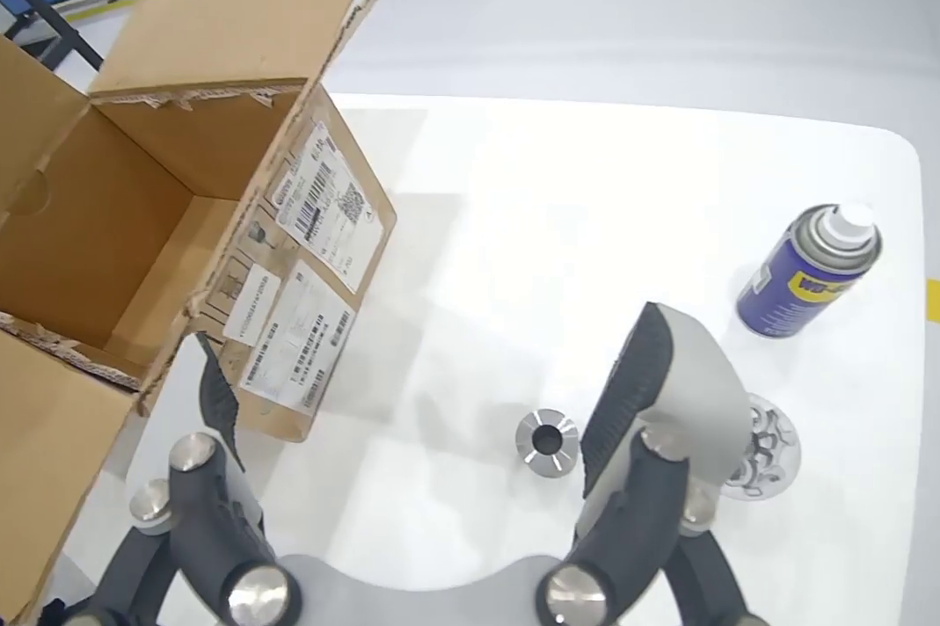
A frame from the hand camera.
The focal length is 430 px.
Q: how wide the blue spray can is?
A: 4.5 cm
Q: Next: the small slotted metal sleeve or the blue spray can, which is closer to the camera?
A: The blue spray can
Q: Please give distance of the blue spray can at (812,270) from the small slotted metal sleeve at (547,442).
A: 18.4 cm
